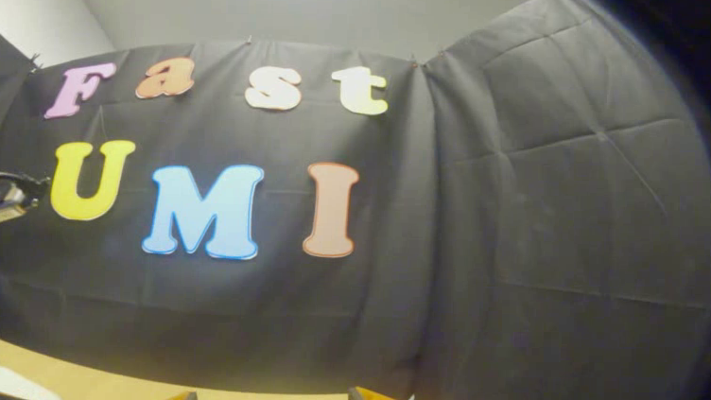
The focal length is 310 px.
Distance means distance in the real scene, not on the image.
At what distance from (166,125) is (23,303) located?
83.3cm

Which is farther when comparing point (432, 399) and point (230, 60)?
point (230, 60)

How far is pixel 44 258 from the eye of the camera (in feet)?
1.918

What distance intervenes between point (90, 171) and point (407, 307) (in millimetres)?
1121

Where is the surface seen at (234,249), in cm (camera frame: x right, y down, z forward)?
(-32.9, 14.5, 79.4)

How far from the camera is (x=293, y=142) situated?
0.951 m

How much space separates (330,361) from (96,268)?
2.535 ft

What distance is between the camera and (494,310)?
746mm

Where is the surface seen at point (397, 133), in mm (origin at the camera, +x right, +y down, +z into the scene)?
(156, -267, 1082)

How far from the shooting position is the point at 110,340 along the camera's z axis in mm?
586

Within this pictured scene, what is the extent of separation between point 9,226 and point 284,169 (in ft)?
3.215

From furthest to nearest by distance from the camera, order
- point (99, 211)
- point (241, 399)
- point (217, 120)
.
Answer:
point (217, 120) > point (99, 211) > point (241, 399)

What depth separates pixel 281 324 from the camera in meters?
0.777

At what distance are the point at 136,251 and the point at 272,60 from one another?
2.890 ft

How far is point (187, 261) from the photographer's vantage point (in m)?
0.742

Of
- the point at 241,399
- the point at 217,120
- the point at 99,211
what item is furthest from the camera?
the point at 217,120

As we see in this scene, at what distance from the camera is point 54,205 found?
64.6 centimetres

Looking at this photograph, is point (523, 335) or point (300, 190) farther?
point (300, 190)

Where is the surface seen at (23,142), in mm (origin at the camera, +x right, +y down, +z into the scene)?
(-1140, -382, 645)

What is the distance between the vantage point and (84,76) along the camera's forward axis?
31.78 inches

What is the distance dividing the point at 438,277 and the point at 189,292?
2.456 feet

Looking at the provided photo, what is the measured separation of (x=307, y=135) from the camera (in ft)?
3.195

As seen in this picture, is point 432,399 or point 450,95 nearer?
point 432,399
